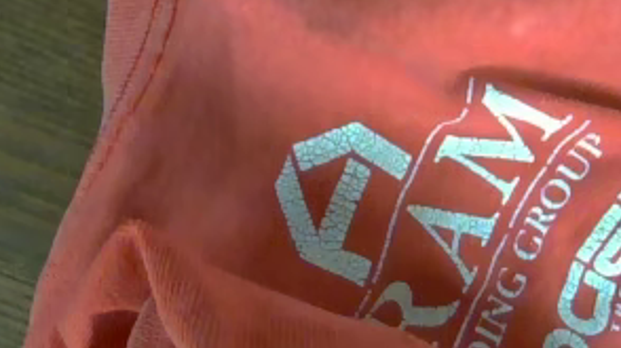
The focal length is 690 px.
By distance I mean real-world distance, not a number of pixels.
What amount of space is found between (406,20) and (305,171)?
4.7 centimetres

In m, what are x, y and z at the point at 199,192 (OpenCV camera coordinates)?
(-0.027, 0.005, 0.167)

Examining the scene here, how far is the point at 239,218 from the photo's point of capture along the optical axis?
0.554 ft

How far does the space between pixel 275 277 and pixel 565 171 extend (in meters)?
0.081

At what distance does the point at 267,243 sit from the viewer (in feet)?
0.558

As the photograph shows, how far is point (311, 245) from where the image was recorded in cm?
17.2

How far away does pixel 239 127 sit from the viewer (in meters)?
0.169

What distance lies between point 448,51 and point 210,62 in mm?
61

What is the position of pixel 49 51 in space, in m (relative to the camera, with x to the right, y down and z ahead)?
(-0.064, -0.030, 0.164)

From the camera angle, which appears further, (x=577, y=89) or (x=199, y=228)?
(x=577, y=89)

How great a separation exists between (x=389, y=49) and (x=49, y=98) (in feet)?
0.281

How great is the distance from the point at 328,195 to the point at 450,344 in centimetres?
5.0

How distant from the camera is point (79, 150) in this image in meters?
0.164

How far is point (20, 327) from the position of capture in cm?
15.9

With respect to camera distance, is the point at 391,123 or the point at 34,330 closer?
the point at 34,330

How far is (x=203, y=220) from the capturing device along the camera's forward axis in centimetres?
16.7

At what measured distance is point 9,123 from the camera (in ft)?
0.528

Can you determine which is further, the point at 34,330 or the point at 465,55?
the point at 465,55

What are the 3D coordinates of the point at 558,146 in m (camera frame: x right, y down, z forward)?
(0.065, -0.007, 0.183)

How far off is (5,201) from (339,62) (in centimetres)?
8.8

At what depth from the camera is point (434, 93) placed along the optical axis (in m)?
0.178
